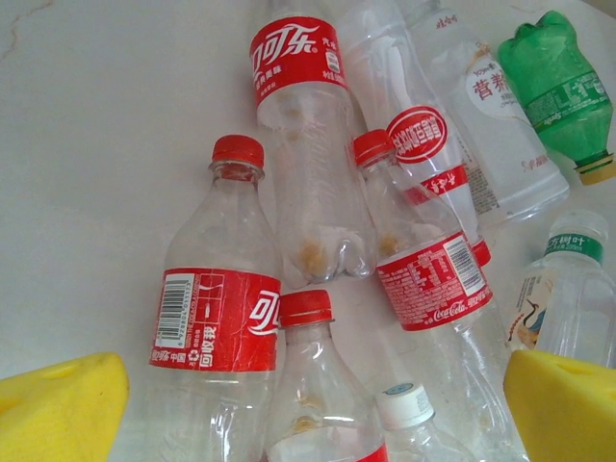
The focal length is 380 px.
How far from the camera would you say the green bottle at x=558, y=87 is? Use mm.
333 mm
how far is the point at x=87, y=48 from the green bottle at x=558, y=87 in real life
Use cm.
37.6 cm
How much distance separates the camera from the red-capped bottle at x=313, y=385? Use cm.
19.7 cm
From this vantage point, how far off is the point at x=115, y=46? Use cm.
24.6 cm
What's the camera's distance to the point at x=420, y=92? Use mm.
257 mm
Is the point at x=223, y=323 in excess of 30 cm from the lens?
no
